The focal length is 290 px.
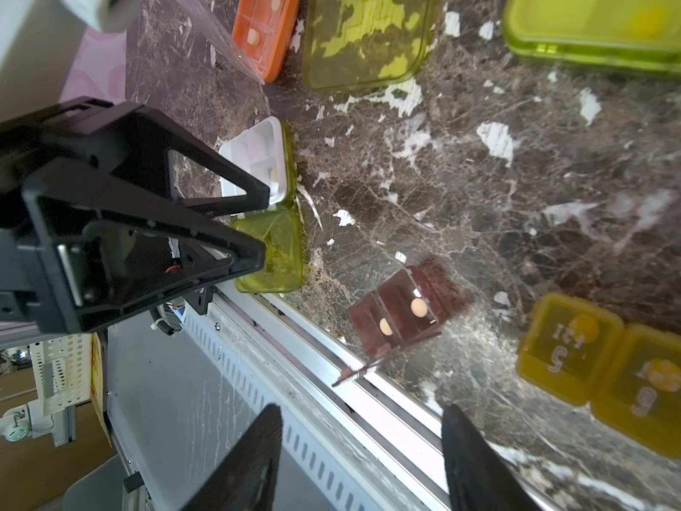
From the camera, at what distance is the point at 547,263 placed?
137 millimetres

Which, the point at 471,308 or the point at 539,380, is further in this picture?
the point at 471,308

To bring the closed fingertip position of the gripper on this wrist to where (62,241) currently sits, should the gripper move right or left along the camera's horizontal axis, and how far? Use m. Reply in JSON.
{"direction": "left", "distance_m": 0.100}

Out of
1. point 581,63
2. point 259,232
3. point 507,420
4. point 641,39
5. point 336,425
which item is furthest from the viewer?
point 259,232

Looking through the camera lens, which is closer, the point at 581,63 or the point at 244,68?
the point at 581,63

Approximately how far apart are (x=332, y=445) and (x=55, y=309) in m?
0.21

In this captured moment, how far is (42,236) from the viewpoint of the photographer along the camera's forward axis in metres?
0.10

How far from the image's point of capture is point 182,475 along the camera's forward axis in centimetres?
45.1

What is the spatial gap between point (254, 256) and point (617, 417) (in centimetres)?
16.6

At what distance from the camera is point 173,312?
1.387ft

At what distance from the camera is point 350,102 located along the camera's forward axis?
0.21 m

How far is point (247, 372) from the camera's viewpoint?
1.023 feet

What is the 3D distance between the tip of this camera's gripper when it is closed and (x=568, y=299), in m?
0.10

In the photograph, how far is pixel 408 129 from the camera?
0.588 ft

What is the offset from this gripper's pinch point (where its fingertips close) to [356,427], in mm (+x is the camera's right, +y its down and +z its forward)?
(6, 76, 131)

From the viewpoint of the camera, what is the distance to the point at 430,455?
186mm

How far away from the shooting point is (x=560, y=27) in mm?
112

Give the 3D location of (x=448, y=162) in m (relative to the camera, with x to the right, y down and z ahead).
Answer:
(0.064, -0.051, 0.165)

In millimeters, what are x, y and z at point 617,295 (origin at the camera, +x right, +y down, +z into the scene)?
(125, 17, 121)

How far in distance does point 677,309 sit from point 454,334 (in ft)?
0.31

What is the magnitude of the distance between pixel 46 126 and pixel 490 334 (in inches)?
8.96

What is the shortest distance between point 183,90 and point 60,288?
1.105ft

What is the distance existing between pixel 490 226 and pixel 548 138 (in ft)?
0.15

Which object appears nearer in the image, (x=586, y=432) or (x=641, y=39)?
(x=641, y=39)

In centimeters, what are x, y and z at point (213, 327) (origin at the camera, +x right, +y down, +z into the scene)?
(-15.1, 8.0, 35.2)

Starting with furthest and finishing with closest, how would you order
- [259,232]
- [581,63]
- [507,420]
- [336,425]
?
[259,232] → [336,425] → [507,420] → [581,63]

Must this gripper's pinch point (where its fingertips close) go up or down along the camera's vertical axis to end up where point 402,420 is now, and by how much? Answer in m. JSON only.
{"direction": "down", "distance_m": 0.058}
